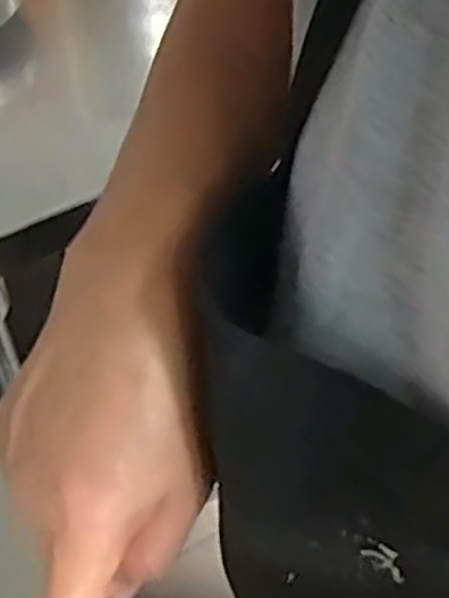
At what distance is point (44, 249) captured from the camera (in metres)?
0.630

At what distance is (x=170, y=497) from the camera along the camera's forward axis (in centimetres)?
29.0

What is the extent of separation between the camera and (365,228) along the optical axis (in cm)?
24.4

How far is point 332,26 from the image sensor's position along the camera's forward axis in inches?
9.81

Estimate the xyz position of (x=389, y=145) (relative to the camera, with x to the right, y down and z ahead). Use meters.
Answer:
(0.046, -0.043, 0.231)

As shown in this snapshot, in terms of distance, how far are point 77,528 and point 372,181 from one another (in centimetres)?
15.1

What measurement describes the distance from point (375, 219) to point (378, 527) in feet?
0.292

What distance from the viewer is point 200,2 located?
0.366 metres

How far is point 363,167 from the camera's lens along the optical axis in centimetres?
24.0

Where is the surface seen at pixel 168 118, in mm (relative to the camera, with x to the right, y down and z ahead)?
(-23, -75, 338)

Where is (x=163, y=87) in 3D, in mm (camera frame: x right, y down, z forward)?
(-26, -92, 354)

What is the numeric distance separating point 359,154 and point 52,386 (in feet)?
0.442

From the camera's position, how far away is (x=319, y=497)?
0.253 metres

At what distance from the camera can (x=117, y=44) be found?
0.857 m

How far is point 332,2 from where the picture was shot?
243mm
